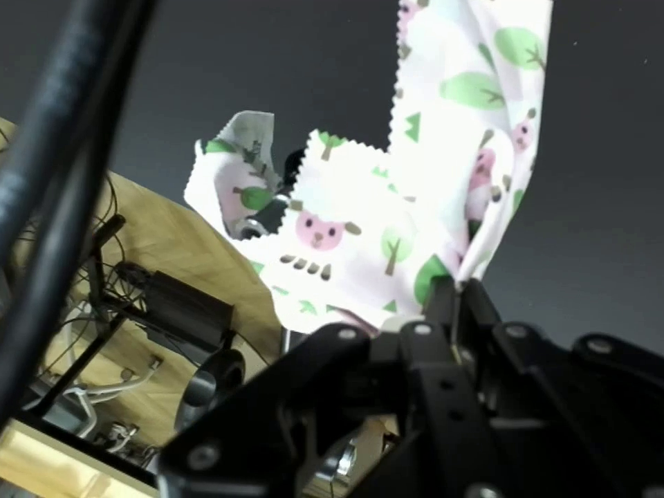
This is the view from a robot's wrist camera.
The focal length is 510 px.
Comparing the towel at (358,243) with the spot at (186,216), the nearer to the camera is the towel at (358,243).
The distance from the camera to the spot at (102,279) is 218.3 cm.
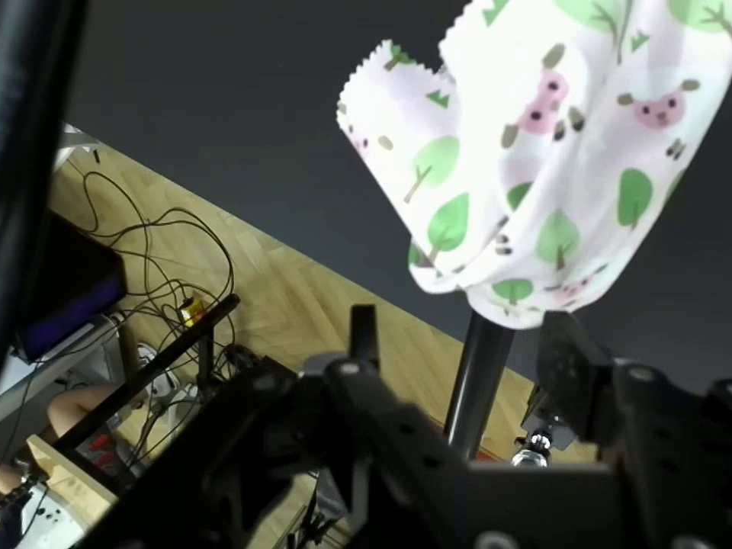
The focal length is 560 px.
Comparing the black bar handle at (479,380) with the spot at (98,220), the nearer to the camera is the black bar handle at (479,380).
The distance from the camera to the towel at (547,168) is 15.0 cm.
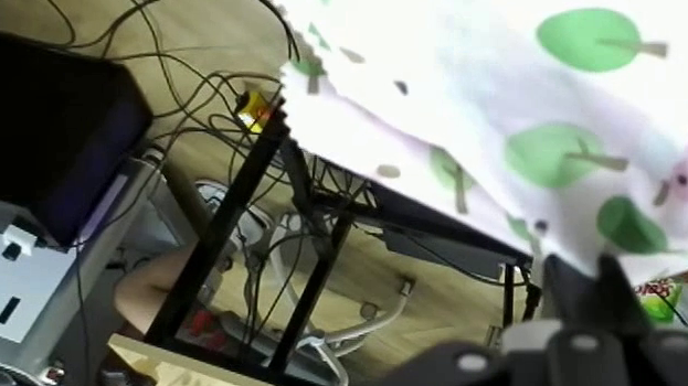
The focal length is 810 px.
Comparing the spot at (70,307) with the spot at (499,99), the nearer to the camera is the spot at (499,99).
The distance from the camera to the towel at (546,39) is 15.7 cm.
